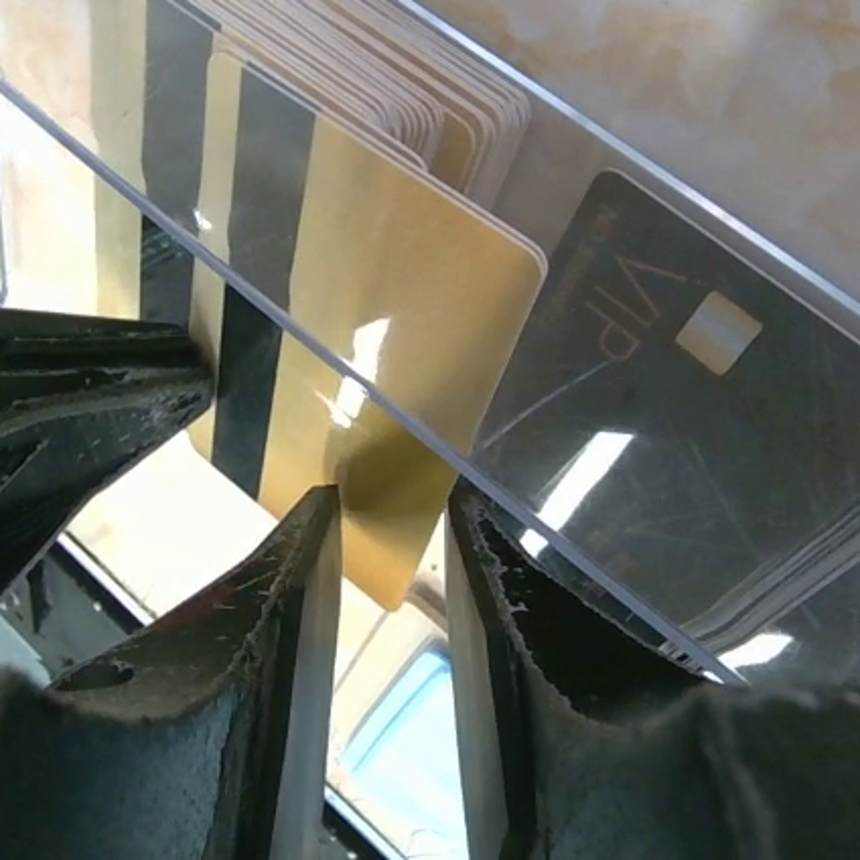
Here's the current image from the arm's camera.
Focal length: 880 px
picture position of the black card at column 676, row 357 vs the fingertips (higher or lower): Higher
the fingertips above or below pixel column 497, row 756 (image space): Above
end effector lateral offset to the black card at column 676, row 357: Right by 1.7 in
